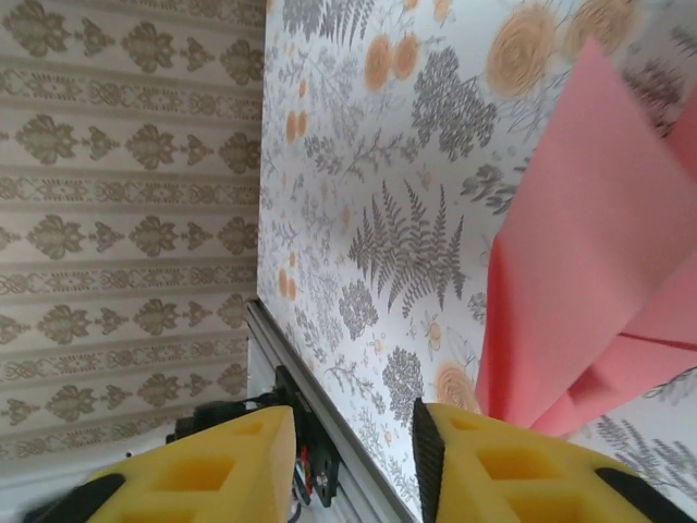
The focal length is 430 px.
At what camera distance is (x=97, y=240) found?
653 mm

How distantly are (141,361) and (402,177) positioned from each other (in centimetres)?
62.8

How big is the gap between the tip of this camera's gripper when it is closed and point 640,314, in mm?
127

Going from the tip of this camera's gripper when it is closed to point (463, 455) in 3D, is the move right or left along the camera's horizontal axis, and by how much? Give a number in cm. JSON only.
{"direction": "right", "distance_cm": 1.6}

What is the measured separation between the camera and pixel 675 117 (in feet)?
0.48

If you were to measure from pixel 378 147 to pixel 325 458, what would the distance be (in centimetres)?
32.1

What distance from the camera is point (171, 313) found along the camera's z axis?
0.73 meters

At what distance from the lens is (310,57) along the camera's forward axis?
45.9 cm

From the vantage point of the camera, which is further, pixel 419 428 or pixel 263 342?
pixel 263 342

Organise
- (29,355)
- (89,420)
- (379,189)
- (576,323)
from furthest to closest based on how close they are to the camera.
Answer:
(89,420) > (29,355) > (379,189) > (576,323)

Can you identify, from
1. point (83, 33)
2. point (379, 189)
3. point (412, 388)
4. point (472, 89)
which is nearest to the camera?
point (472, 89)

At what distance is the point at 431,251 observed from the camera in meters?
0.28

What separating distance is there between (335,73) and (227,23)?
35.9cm

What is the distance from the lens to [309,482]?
49.0 centimetres

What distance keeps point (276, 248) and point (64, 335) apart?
1.239 ft

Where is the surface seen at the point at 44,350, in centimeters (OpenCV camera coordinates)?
(-48.3, 14.0, 66.0)

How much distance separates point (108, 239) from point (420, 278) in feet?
1.85

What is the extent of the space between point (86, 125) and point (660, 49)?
68.4 centimetres

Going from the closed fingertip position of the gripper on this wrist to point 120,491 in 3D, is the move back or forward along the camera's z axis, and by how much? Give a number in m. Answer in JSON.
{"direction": "back", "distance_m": 0.035}

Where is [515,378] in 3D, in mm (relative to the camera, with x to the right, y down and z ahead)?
(69, 50, 179)

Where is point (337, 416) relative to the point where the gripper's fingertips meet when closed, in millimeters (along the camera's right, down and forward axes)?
(-17, 127, 350)

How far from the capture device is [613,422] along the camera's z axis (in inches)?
6.77

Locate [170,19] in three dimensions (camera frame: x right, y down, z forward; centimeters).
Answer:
(-26.6, -35.5, 61.8)

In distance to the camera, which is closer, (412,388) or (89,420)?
(412,388)

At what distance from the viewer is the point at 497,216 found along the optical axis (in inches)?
8.89

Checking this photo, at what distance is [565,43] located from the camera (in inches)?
7.26
